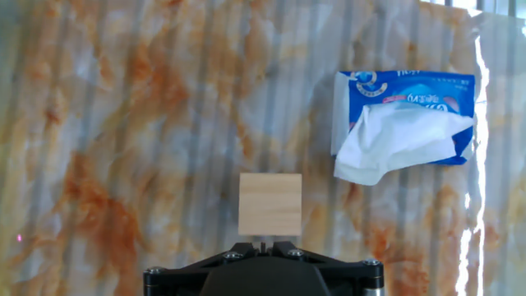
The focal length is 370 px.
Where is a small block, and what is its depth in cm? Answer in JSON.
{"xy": [269, 190], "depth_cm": 35.8}
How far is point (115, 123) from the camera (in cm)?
41.2
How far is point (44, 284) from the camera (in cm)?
39.3
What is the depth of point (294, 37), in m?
0.43
